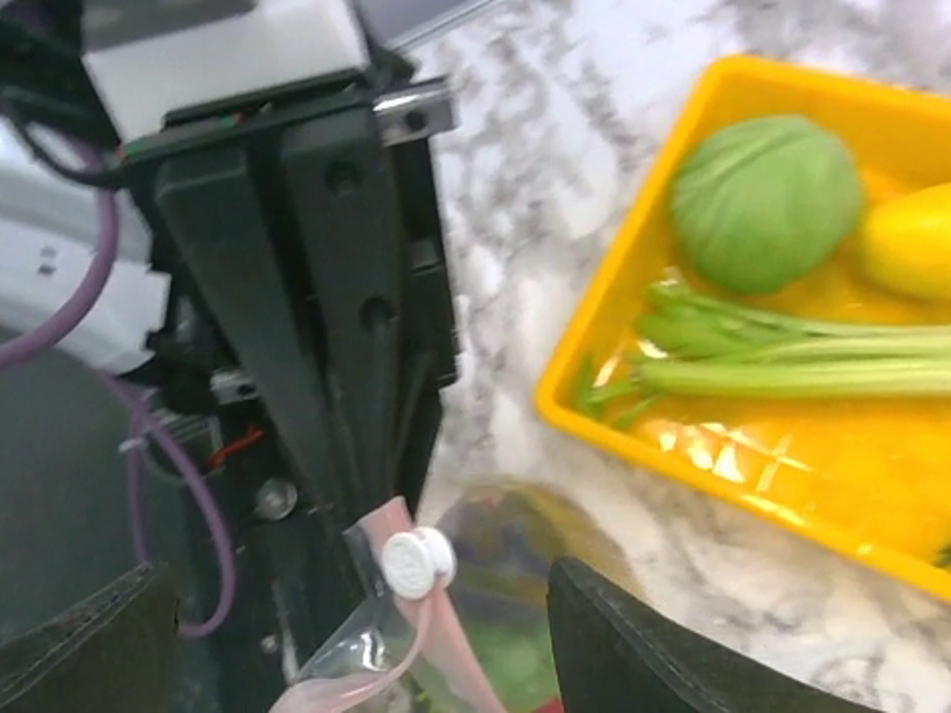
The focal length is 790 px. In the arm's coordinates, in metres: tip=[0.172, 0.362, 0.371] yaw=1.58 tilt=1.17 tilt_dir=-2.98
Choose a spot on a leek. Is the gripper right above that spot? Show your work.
Leek: pixel (859, 356)
Spot straight below the gripper: (417, 592)
Offset right in the picture ≈ 0.164 m
Offset up in the picture ≈ 0.152 m
Picture right, in the arm's axes = (cos(yaw), sin(yaw)) = (cos(1.58), sin(1.58)) = (-0.009, 1.000)
Picture up, in the arm's axes = (-sin(yaw), cos(yaw)) = (-1.000, -0.009)
Move = offset right * picture right + offset up * picture up = 0.164 * (-0.009, 1.000) + 0.152 * (-1.000, -0.009) = (-0.153, 0.163) m
New position = tip + move = (0.172, 0.362) + (-0.153, 0.163) = (0.019, 0.525) m
Distance to move = sqrt((-0.153)^2 + 0.163^2) = 0.224 m
Lined up (within 0.02 m)? 0.224 >= 0.02, so no
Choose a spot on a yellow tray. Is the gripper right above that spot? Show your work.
Yellow tray: pixel (612, 304)
Spot straight below the gripper: (417, 592)
Offset right in the picture ≈ 0.037 m
Offset up in the picture ≈ 0.200 m
Picture right, in the arm's axes = (cos(yaw), sin(yaw)) = (cos(1.58), sin(1.58)) = (-0.009, 1.000)
Picture up, in the arm's axes = (-sin(yaw), cos(yaw)) = (-1.000, -0.009)
Move = offset right * picture right + offset up * picture up = 0.037 * (-0.009, 1.000) + 0.200 * (-1.000, -0.009) = (-0.200, 0.035) m
New position = tip + move = (0.172, 0.362) + (-0.200, 0.035) = (-0.028, 0.397) m
Distance to move = sqrt((-0.200)^2 + 0.035^2) = 0.203 m
Lined up (within 0.02 m)? 0.203 >= 0.02, so no
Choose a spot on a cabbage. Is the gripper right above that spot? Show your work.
Cabbage: pixel (767, 201)
Spot straight below the gripper: (417, 592)
Offset right in the picture ≈ 0.122 m
Offset up in the picture ≈ 0.224 m
Picture right, in the arm's axes = (cos(yaw), sin(yaw)) = (cos(1.58), sin(1.58)) = (-0.009, 1.000)
Picture up, in the arm's axes = (-sin(yaw), cos(yaw)) = (-1.000, -0.009)
Move = offset right * picture right + offset up * picture up = 0.122 * (-0.009, 1.000) + 0.224 * (-1.000, -0.009) = (-0.225, 0.120) m
New position = tip + move = (0.172, 0.362) + (-0.225, 0.120) = (-0.053, 0.482) m
Distance to move = sqrt((-0.225)^2 + 0.120^2) = 0.255 m
Lined up (within 0.02 m)? 0.255 >= 0.02, so no
